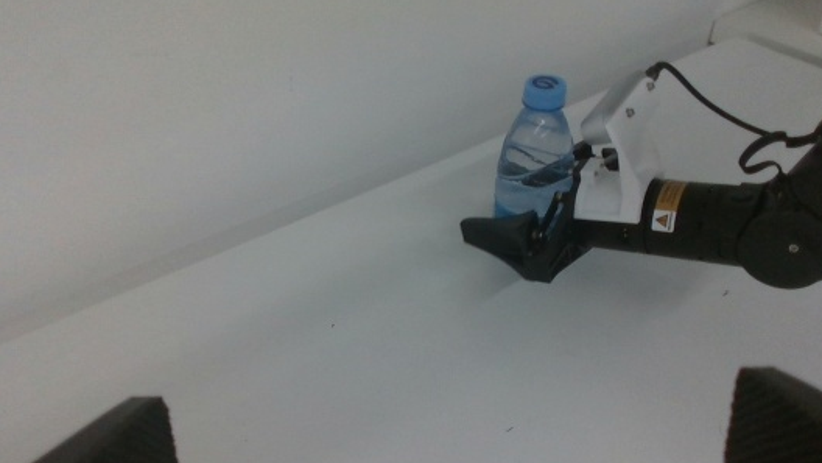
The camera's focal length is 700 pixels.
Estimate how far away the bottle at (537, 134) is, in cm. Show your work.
Real size ≈ 10.6 cm
Edges: (531, 209), (542, 75)
Apparent size = √((542 − 531)² + (209 − 75)²) = 134 px
Depth = focal length × real size ÷ apparent size = 700 × 10.6 ÷ 134 = 55.4 cm
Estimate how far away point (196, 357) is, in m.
0.557
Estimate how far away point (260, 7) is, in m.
0.590
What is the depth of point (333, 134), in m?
0.707
